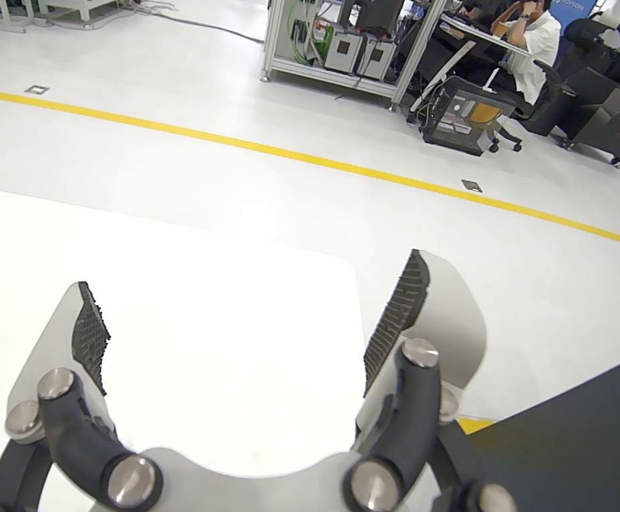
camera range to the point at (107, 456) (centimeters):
5.7
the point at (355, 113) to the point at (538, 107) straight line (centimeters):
153.2
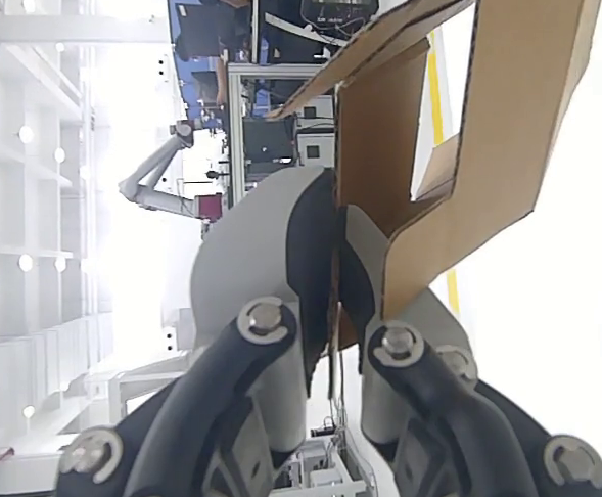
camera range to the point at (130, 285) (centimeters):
680.6
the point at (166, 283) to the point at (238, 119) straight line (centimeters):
406.8
